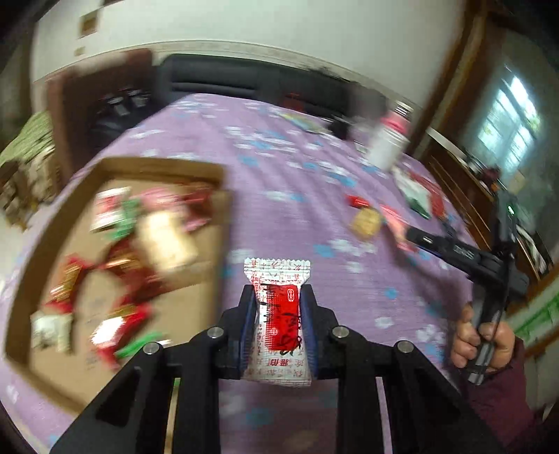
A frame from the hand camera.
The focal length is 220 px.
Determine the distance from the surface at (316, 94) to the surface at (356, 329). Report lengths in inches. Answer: 59.2 in
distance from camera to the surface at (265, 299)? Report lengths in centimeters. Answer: 11.3 cm
